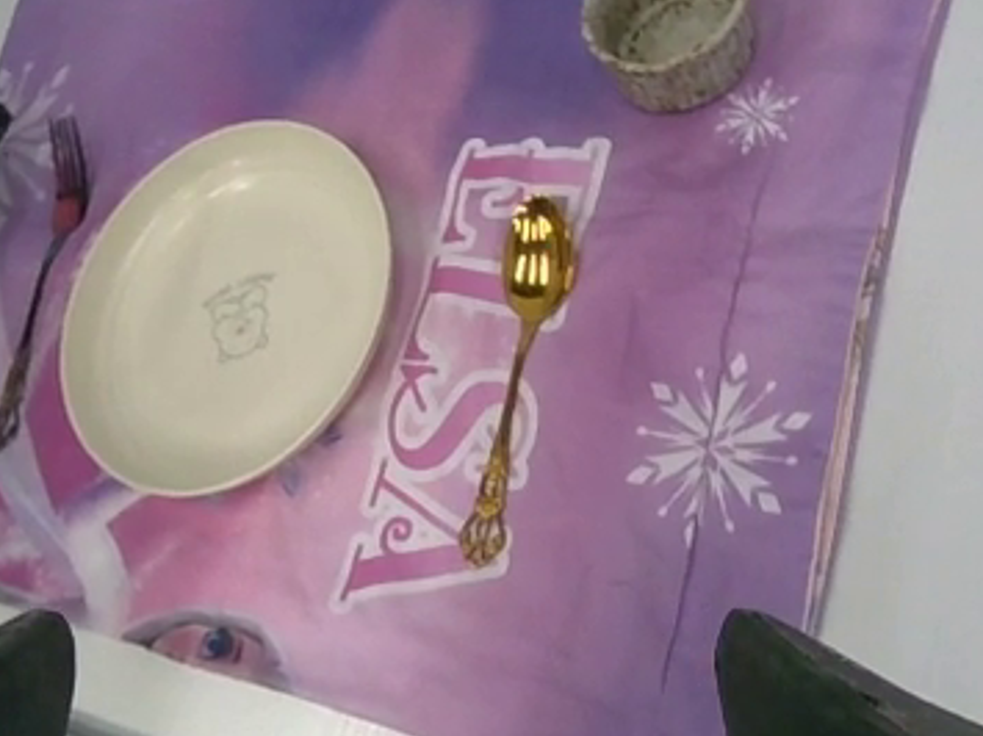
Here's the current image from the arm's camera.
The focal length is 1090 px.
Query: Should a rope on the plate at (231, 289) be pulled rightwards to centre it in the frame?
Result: yes
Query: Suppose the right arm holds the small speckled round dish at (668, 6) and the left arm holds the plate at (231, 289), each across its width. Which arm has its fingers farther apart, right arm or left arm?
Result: left arm
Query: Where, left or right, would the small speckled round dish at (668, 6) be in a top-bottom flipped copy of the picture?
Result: right
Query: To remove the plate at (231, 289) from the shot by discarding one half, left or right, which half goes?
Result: left
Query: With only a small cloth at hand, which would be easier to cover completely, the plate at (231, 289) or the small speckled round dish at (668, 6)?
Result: the small speckled round dish
